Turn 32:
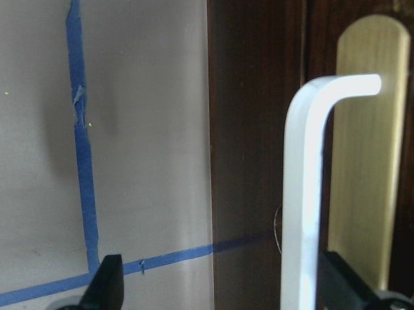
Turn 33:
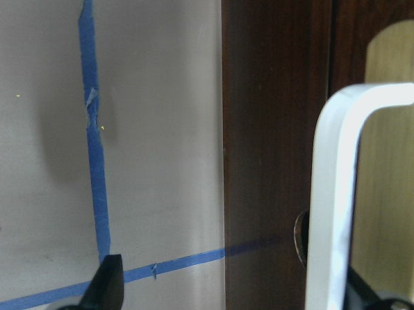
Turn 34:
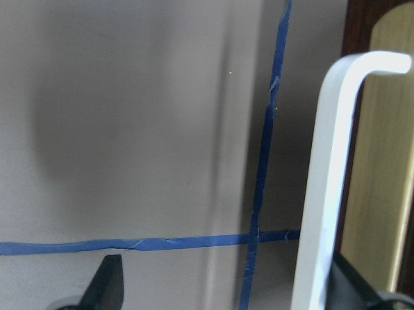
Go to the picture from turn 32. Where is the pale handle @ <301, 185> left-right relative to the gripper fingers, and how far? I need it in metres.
0.027 m to the right
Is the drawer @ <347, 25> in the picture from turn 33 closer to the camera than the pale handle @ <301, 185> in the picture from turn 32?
no
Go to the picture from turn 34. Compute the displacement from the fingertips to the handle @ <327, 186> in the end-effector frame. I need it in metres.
0.043 m to the right, then 0.043 m up, then 0.023 m back
